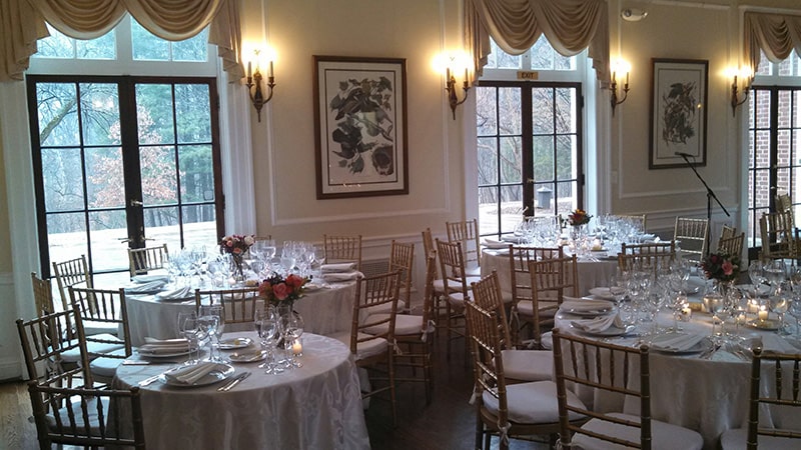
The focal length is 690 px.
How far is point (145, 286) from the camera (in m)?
5.22
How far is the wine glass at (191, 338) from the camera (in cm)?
328.1
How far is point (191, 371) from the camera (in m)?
3.13
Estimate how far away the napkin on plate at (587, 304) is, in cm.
420.7
